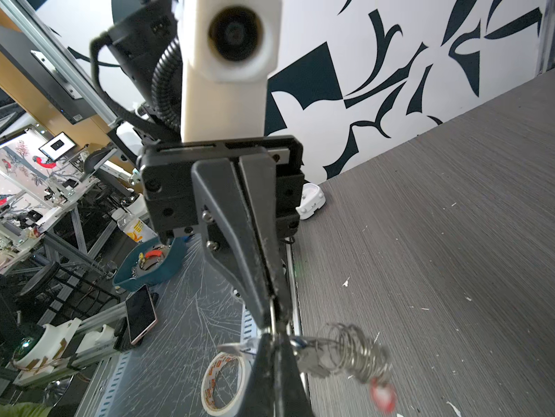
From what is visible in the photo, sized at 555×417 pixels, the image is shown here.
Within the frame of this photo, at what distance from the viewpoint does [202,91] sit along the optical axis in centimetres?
11.7

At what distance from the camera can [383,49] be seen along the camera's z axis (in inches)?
22.49

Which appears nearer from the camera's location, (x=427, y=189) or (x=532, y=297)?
(x=532, y=297)

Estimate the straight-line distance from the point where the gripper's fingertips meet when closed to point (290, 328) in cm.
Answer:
37.1

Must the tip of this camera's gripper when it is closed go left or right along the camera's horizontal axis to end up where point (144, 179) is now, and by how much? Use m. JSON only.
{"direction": "left", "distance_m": 0.065}

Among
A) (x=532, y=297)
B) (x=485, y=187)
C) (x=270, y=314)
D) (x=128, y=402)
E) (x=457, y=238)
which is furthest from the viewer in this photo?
(x=128, y=402)

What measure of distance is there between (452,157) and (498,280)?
0.280 metres

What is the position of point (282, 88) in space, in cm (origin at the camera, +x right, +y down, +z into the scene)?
(1.1, -29.0, 60.5)

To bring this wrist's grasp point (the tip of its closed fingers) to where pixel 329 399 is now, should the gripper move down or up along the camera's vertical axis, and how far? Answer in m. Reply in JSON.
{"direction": "down", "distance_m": 0.205}

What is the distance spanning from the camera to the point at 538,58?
1.961 feet

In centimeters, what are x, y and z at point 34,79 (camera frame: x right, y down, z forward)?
(-53.2, -26.6, 50.5)

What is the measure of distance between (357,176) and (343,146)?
0.122m

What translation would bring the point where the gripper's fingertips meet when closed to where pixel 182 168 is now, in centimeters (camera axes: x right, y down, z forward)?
(-4.7, -7.1, 2.9)

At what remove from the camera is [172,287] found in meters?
0.684

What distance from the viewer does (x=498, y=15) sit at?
0.546m

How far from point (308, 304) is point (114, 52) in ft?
1.416

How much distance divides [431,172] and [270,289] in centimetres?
55.3

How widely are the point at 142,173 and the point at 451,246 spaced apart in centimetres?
46.1

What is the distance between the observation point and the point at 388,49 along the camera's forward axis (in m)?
0.572

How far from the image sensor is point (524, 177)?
1.365 ft

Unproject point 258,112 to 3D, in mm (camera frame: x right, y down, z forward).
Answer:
(-12, -53, 138)

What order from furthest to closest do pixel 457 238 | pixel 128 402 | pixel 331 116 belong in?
pixel 331 116
pixel 128 402
pixel 457 238

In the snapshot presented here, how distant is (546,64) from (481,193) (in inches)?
17.71

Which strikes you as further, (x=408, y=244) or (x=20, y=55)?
(x=20, y=55)

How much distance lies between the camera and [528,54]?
0.592 m

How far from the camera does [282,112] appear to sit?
25.18 inches

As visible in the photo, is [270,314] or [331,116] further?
[331,116]
